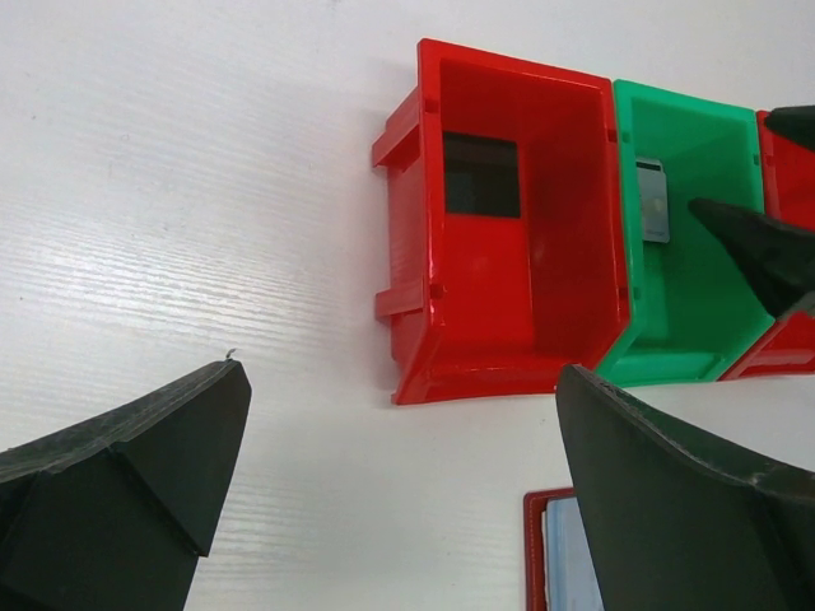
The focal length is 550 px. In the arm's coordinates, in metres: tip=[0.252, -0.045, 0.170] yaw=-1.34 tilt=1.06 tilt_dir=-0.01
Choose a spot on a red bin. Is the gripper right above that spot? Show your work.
Red bin: pixel (502, 306)
Where the gripper would land: (293, 375)
Offset right in the picture ~ 0.133 m
Offset up in the picture ~ 0.046 m
Picture right, in the arm's axes = (cos(yaw), sin(yaw)) = (cos(-1.34), sin(-1.34)) = (0.229, -0.973)
Picture up, in the arm's axes = (-sin(yaw), cos(yaw)) = (0.973, 0.229)
Move = offset right * picture right + offset up * picture up = 0.133 * (0.229, -0.973) + 0.046 * (0.973, 0.229) = (0.075, -0.119) m
Goal = tip + move = (0.252, -0.045) + (0.075, -0.119) = (0.327, -0.164) m
Distance to move = sqrt(0.075**2 + (-0.119)**2) = 0.141 m
Lined up (within 0.02 m)? 0.141 >= 0.02, so no
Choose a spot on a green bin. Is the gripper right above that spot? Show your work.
Green bin: pixel (701, 318)
Where the gripper would land: (293, 375)
Offset right in the picture ~ 0.277 m
Offset up in the picture ~ 0.042 m
Picture right, in the arm's axes = (cos(yaw), sin(yaw)) = (cos(-1.34), sin(-1.34)) = (0.229, -0.973)
Picture up, in the arm's axes = (-sin(yaw), cos(yaw)) = (0.973, 0.229)
Move = offset right * picture right + offset up * picture up = 0.277 * (0.229, -0.973) + 0.042 * (0.973, 0.229) = (0.104, -0.260) m
Goal = tip + move = (0.252, -0.045) + (0.104, -0.260) = (0.356, -0.305) m
Distance to move = sqrt(0.104**2 + (-0.260)**2) = 0.280 m
Lined up (within 0.02 m)? 0.280 >= 0.02, so no
